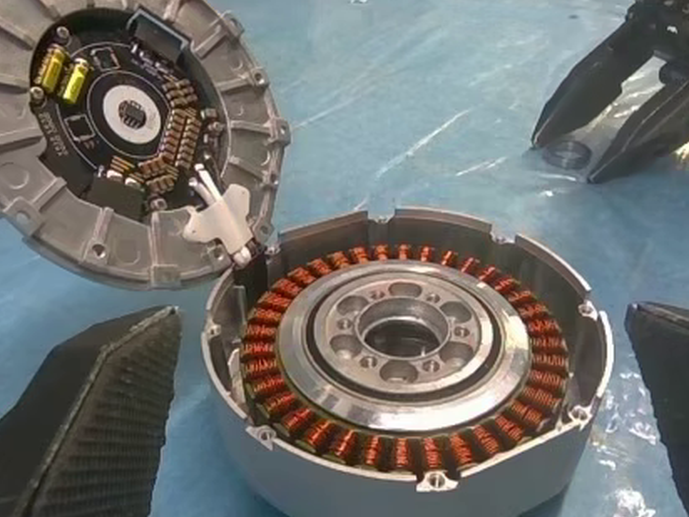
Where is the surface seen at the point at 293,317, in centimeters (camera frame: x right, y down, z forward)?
(-1.2, 1.4, 15.6)

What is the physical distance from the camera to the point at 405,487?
0.115 metres

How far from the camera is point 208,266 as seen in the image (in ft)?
0.522

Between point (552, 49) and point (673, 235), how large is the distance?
20.2 centimetres

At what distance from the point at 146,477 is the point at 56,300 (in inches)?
5.57

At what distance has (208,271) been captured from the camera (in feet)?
0.519

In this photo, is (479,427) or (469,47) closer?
(479,427)

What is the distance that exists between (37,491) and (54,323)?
0.155 meters

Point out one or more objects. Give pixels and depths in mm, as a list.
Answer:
- silver hub (390, 338): 157 mm

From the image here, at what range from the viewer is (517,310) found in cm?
16.2

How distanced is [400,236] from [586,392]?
0.065 metres

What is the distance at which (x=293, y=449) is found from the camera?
119 mm

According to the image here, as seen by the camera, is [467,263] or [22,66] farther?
[467,263]

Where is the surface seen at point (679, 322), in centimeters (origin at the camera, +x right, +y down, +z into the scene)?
(4.6, 0.9, 9.1)

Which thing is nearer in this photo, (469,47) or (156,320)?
(156,320)

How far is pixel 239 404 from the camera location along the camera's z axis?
146 millimetres

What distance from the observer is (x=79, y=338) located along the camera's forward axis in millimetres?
82

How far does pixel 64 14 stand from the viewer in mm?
150
